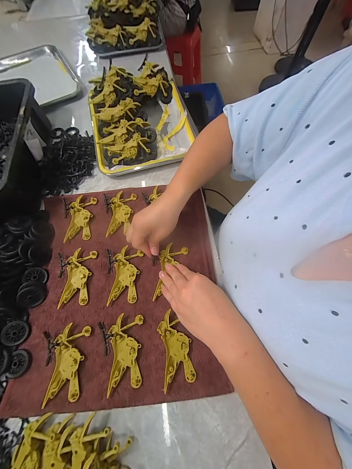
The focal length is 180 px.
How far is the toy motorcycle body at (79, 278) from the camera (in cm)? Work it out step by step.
Endpoints: (77, 248), (66, 303)
Actual span ≈ 10.4 cm
Span in pixels = √((77 - 66)² + (303 - 248)²) = 56 px
Depth = focal length · actual span / span in pixels = 180 · 10.4 / 56 = 33.4 cm
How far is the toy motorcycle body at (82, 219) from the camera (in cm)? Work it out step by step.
Endpoints: (79, 196), (71, 239)
Actual span ≈ 9.3 cm
Span in pixels = √((79 - 71)² + (239 - 196)²) = 44 px
Depth = focal length · actual span / span in pixels = 180 · 9.3 / 44 = 38.0 cm
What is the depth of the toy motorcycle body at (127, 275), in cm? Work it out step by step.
Endpoints: (142, 252), (107, 306)
Actual span ≈ 11.8 cm
Span in pixels = √((142 - 107)² + (306 - 252)²) = 64 px
Depth = focal length · actual span / span in pixels = 180 · 11.8 / 64 = 33.2 cm
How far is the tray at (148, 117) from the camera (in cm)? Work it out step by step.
Endpoints: (111, 64), (136, 171)
Actual span ≈ 29.1 cm
Span in pixels = √((136 - 111)² + (171 - 64)²) = 110 px
Depth = focal length · actual span / span in pixels = 180 · 29.1 / 110 = 47.6 cm
